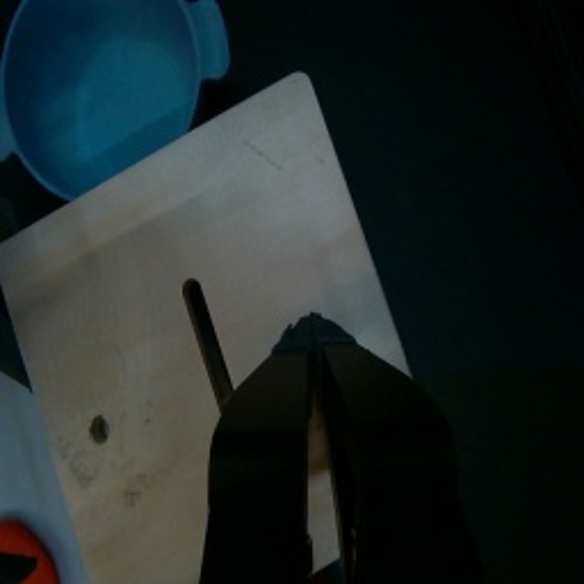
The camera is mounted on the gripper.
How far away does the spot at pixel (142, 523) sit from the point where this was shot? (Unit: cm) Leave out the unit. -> 15.3
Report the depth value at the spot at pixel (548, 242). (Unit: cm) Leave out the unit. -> 27.5
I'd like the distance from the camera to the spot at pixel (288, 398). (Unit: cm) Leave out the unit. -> 8.6
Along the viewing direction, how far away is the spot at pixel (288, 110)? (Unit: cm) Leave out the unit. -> 16.0
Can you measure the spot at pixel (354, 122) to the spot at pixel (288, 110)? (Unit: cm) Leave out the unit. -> 14.0
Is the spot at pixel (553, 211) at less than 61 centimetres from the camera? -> Yes.
